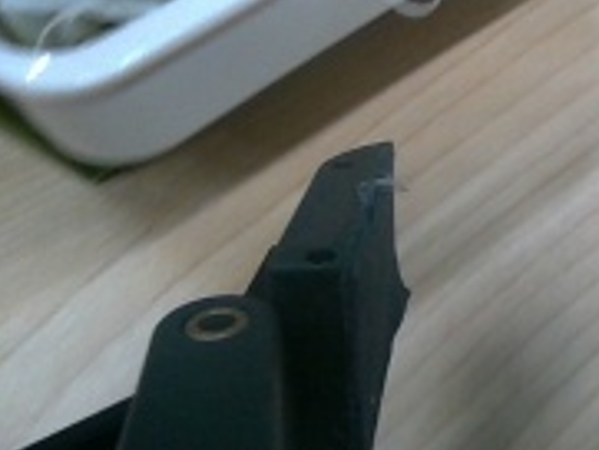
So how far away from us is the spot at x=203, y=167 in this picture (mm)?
The camera is 169 millimeters from the spot at x=203, y=167.
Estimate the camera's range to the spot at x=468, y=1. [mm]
About 173 millimeters.
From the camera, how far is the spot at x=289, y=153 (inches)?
About 6.5 inches from the camera.
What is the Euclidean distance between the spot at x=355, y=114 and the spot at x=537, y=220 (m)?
0.049 meters or so.
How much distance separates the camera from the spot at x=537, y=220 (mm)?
142 millimeters.
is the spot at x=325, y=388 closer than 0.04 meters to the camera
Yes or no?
no
